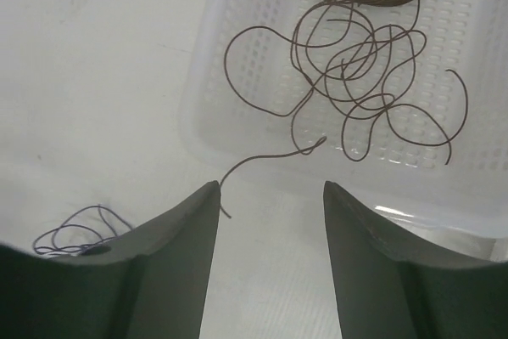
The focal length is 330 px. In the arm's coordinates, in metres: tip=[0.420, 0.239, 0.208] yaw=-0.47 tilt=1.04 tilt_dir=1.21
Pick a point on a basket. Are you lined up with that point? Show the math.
Basket: pixel (481, 15)
Going straight down, the gripper lands at: (307, 201)
Gap right in the picture: about 0.172 m
Gap up in the picture: about 0.174 m
Picture right, in the arm's axes = (cos(yaw), sin(yaw)) = (cos(-0.47), sin(-0.47)) = (0.892, -0.453)
Picture up, in the arm's axes = (-sin(yaw), cos(yaw)) = (0.453, 0.892)
Move = gap right * picture right + gap up * picture up = 0.172 * (0.892, -0.453) + 0.174 * (0.453, 0.892) = (0.232, 0.077) m
New position = tip + move = (0.420, 0.239) + (0.232, 0.077) = (0.652, 0.316) m
Distance to move = sqrt(0.232^2 + 0.077^2) = 0.244 m
Lined up (within 0.02 m)? 0.244 >= 0.02, so no
